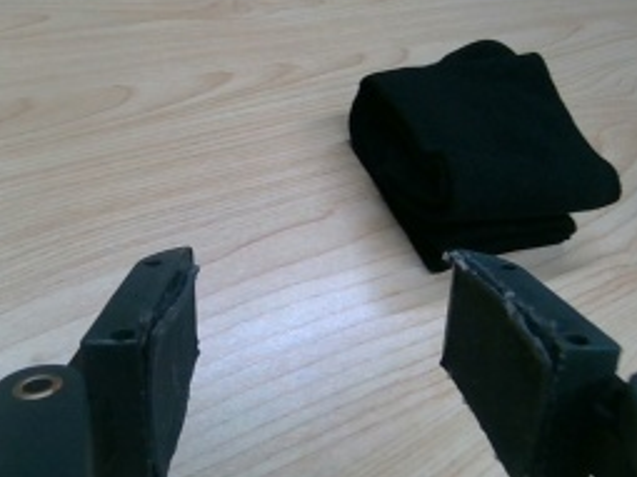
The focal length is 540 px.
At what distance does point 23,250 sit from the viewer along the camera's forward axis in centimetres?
16.9

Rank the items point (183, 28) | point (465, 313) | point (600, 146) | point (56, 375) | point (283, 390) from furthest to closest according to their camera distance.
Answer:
point (600, 146)
point (183, 28)
point (283, 390)
point (465, 313)
point (56, 375)

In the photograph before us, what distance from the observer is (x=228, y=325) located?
17.3 centimetres

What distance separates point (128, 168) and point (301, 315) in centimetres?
8.9

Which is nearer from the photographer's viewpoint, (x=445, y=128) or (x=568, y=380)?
(x=568, y=380)

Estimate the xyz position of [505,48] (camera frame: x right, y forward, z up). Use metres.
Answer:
(0.089, 0.273, 0.091)

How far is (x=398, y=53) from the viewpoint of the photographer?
12.69 inches

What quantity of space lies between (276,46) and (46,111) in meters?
0.128

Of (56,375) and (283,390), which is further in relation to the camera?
(283,390)

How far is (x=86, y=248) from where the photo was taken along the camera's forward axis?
0.580 feet

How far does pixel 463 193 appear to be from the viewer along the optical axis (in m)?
0.193

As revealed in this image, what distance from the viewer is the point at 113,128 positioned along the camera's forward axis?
0.217 metres

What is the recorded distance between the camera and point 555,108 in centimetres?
24.1

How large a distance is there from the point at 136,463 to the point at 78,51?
0.737ft

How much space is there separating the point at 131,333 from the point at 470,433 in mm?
136

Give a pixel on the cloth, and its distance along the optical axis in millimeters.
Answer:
(475,148), 210 millimeters

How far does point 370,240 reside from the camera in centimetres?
21.7

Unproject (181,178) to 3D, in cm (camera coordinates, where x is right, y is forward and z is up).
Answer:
(-5.4, 21.0, 2.3)
